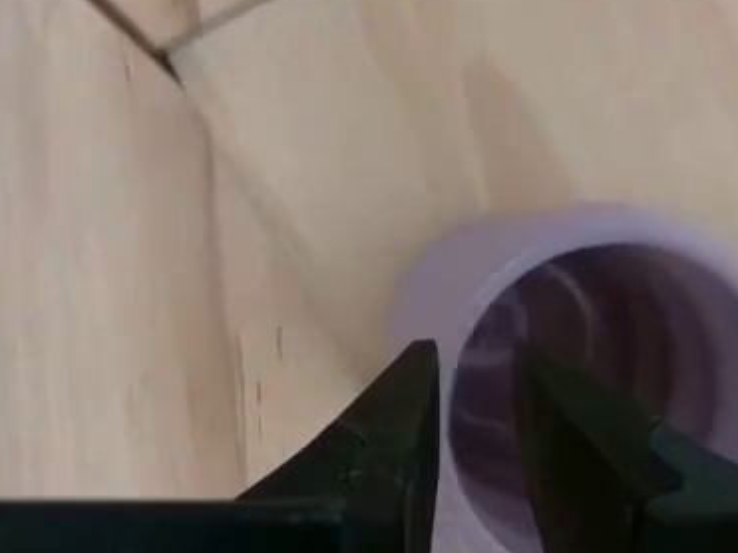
Q: closer one? the spot at pixel [309, 422] / the spot at pixel [540, 211]
Use a full sentence.
A: Between the spot at pixel [309, 422] and the spot at pixel [540, 211], the one closer to the camera is the spot at pixel [540, 211].
Q: Along the viewing direction, how far away is the spot at pixel [410, 42]? Use a full sentence.
A: From the lens, the spot at pixel [410, 42] is about 22.3 cm away.
Q: What's the distance to the spot at pixel [402, 416] from the camera position? Use a full sentence.
A: The image puts the spot at pixel [402, 416] at a depth of 7.7 cm.
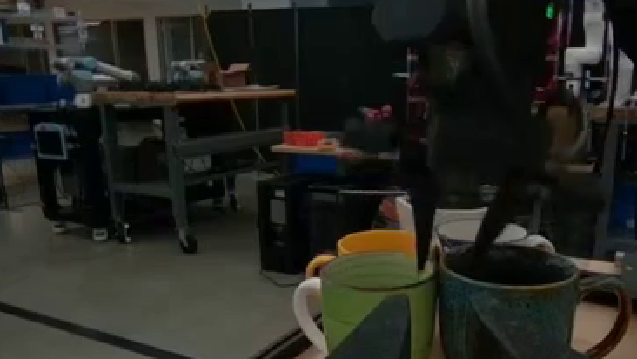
Q: closer one? the spot at pixel [486, 147] / the spot at pixel [227, 319]
Use a full sentence.
A: Between the spot at pixel [486, 147] and the spot at pixel [227, 319], the one closer to the camera is the spot at pixel [486, 147].
Q: Along the viewing direction, how far away is the spot at pixel [286, 168]? Use a full sentence.
A: From the lens, the spot at pixel [286, 168] is about 357.5 cm away.
Q: What's the distance to the spot at pixel [554, 267] from the camera position? Use a full sentence.
A: The image puts the spot at pixel [554, 267] at a depth of 40.0 cm.
